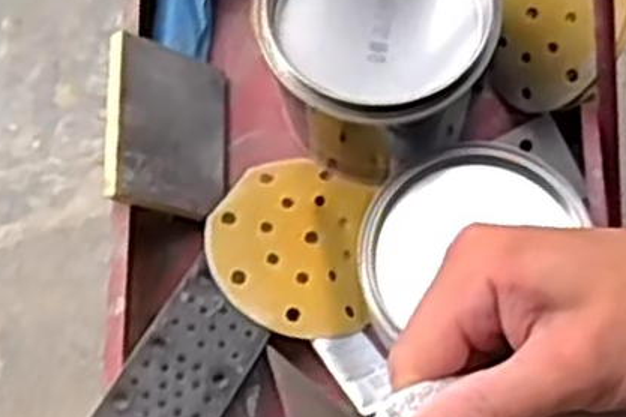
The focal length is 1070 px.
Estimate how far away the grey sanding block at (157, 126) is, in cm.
77.0
